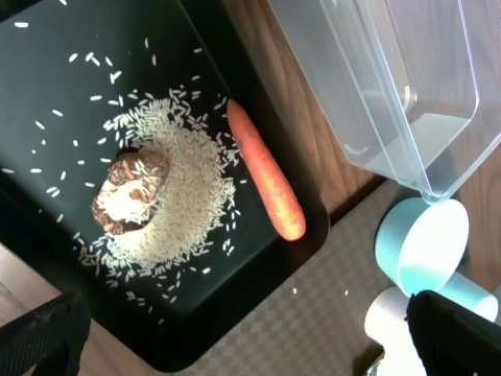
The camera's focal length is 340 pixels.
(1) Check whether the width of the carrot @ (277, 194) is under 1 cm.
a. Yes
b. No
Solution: b. No
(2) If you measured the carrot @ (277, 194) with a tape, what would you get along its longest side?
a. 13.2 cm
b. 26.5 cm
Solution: a. 13.2 cm
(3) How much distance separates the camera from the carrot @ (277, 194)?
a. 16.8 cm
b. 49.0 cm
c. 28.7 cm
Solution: c. 28.7 cm
